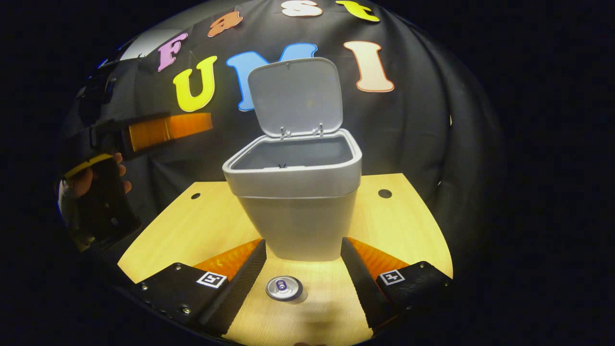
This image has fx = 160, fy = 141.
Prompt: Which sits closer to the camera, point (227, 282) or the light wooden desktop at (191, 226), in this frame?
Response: Closer: point (227, 282)

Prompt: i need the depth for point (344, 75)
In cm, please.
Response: 43.2 cm, roughly.

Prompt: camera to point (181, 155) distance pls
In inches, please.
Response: About 24.4 in.

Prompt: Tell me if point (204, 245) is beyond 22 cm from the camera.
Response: Yes.

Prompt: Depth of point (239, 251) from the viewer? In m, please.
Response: 0.110 m.

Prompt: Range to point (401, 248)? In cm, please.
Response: Its depth is about 31.5 cm.

